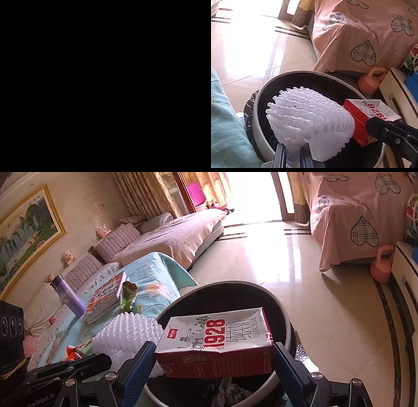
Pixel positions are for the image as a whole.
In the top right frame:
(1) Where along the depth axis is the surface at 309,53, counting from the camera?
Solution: 61.1 in.
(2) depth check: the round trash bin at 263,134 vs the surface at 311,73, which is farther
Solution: The surface at 311,73.
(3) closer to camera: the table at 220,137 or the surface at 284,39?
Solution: The table at 220,137.
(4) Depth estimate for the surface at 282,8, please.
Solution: 78.2 in.
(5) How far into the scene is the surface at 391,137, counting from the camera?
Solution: 5.1 in.
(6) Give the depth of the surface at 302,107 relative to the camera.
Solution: 5.2 in.
